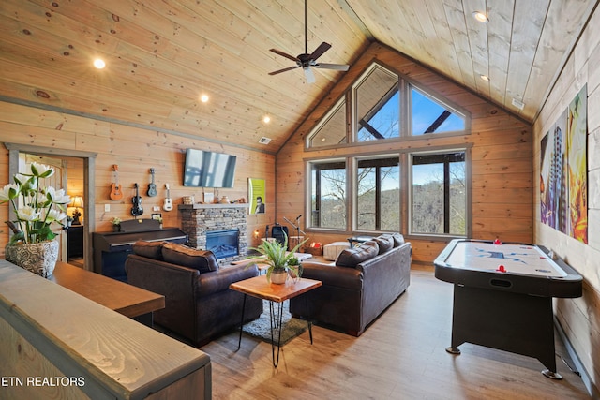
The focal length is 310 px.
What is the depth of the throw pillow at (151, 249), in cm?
339.3
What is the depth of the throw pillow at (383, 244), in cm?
385.3
